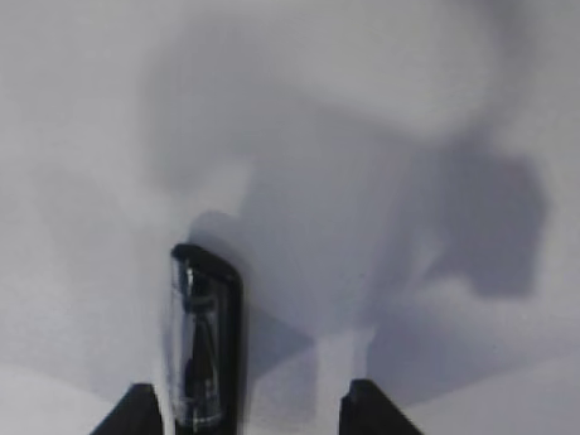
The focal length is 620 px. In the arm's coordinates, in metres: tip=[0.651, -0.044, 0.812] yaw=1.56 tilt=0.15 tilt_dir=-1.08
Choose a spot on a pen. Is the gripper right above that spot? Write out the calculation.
Pen: pixel (201, 401)
Spot straight below the gripper: (250, 379)
Offset right in the image ≈ -0.010 m
Offset up in the image ≈ -0.001 m
Image right, in the arm's axes = (cos(yaw), sin(yaw)) = (cos(1.56), sin(1.56)) = (0.011, 1.000)
Image up, in the arm's axes = (-sin(yaw), cos(yaw)) = (-1.000, 0.011)
Move = offset right * image right + offset up * image up = -0.010 * (0.011, 1.000) + (-0.001) * (-1.000, 0.011) = (0.001, -0.010) m
Goal = tip + move = (0.651, -0.044) + (0.001, -0.010) = (0.652, -0.054) m
Length of the move = sqrt(0.001^2 + (-0.010)^2) = 0.010 m
Lined up (within 0.02 m)? 0.010 < 0.02, so yes
